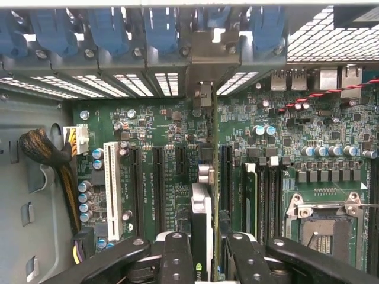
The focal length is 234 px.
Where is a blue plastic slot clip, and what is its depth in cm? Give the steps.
Location: (107, 29)
Edges: (93, 35), (124, 28)
Apparent size = √((124 − 93)² + (35 − 28)²) = 32 px
Physical size ≈ 1.2 cm
Depth = focal length × physical size ÷ apparent size = 234 × 1.2 ÷ 32 = 8.8 cm
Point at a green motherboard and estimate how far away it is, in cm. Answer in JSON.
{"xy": [160, 118], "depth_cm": 21.0}
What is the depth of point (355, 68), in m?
0.183
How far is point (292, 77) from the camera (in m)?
0.197
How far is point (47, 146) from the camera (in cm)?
14.5
